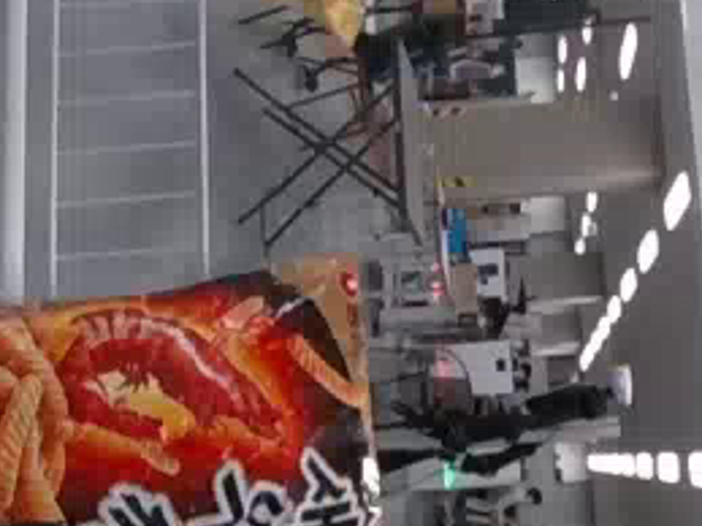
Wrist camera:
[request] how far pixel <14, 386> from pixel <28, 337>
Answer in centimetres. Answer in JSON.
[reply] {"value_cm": 2.0}
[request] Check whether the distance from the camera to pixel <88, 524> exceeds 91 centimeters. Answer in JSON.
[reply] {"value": false}
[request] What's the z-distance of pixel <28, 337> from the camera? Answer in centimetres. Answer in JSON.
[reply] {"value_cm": 44.6}
